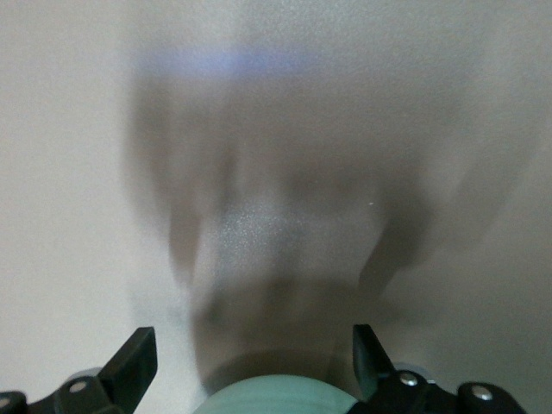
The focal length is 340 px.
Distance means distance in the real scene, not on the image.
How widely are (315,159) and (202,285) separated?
0.085 meters

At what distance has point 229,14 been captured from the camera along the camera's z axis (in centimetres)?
11.1

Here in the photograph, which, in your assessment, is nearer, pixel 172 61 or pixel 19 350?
pixel 172 61

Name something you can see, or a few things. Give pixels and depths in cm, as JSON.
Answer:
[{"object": "green bowl", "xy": [276, 398], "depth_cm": 16.0}]

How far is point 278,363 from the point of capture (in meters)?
0.187

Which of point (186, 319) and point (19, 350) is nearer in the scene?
point (186, 319)

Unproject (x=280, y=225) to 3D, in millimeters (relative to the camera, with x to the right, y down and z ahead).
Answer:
(1, 8, 147)

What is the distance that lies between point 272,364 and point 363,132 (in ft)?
0.449

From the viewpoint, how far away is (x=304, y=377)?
0.190 m

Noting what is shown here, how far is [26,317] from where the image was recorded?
0.186 m

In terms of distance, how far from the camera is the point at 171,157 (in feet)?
0.448

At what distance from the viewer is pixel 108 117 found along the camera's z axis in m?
0.131

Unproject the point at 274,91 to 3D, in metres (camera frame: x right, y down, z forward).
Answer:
(-0.001, -0.043, 0.122)

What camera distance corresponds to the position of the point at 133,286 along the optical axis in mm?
170

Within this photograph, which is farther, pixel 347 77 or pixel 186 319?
pixel 186 319

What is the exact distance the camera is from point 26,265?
169 millimetres

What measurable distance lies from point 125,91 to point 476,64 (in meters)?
0.126

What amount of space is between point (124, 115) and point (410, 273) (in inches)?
5.52
